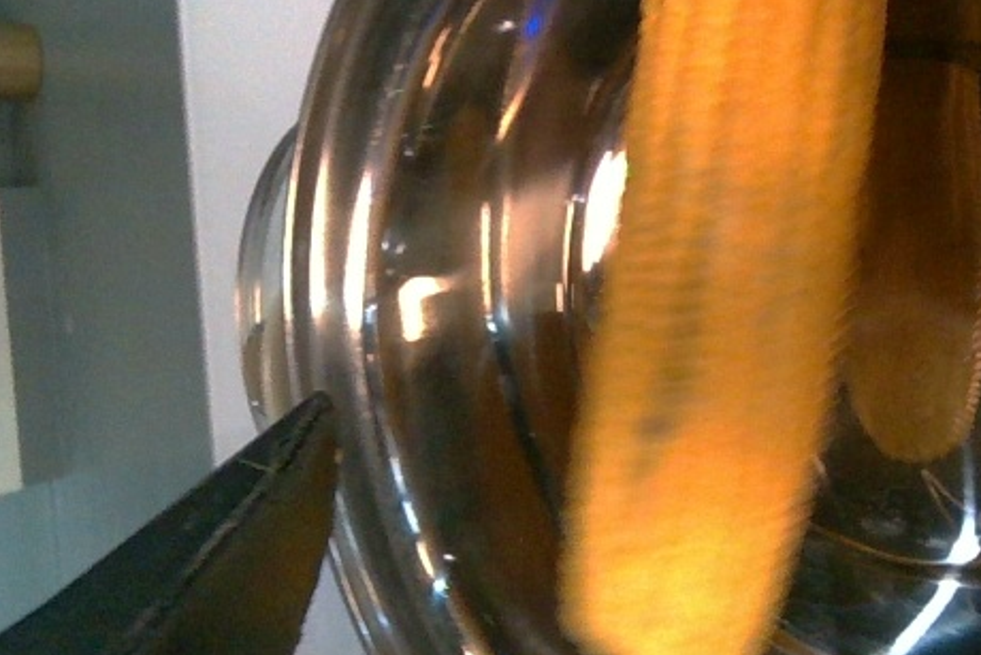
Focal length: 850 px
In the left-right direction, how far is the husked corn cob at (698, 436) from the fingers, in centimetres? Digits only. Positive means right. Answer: +0.9
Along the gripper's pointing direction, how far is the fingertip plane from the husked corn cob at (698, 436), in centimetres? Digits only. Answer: 4.4
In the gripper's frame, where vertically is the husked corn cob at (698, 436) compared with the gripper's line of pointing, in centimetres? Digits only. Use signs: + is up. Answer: -4.2
